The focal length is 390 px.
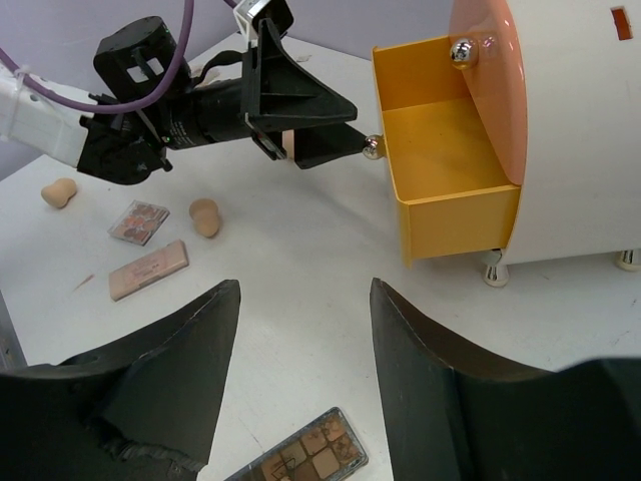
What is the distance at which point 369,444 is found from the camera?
13.31 inches

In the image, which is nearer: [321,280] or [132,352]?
[132,352]

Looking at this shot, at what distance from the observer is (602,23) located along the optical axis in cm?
22.1

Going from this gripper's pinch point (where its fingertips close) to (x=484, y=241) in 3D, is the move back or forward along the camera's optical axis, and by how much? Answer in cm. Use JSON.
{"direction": "forward", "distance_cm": 14.7}

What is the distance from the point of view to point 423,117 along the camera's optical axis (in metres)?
0.42

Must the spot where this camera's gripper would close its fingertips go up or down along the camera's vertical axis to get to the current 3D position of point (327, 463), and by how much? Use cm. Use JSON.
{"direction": "down", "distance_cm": 16.8}

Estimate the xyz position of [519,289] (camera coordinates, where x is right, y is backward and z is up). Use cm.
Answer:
(19.9, -39.2, -4.3)

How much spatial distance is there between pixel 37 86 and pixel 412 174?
1.136 feet

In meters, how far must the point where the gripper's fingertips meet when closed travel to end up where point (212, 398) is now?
0.05

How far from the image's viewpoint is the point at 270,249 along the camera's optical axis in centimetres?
49.7

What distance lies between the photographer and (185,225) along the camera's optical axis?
0.56 metres

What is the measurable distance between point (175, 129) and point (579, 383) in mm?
406

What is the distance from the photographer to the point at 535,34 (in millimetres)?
225

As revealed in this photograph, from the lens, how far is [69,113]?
1.164 feet

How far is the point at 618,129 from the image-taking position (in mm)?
227

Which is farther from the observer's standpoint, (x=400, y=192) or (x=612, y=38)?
(x=400, y=192)

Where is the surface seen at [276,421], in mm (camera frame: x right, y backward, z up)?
(-41, -367, -164)

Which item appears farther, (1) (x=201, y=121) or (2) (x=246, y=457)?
(1) (x=201, y=121)

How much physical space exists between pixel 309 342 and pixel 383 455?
127mm

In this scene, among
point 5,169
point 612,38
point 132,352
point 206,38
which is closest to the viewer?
point 132,352

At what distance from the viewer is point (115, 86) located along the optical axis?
0.35 m

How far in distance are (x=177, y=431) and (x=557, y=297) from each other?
15.40 inches

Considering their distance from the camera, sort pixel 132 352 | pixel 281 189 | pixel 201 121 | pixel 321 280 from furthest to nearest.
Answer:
pixel 281 189 → pixel 321 280 → pixel 201 121 → pixel 132 352

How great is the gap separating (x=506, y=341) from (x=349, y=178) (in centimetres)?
28.8

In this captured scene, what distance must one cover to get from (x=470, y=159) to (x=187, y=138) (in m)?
0.28

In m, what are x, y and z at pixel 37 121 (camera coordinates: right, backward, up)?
(-0.256, -0.350, 0.113)

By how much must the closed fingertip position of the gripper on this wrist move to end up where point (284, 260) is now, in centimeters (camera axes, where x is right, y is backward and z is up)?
(-3.8, -33.2, 0.0)
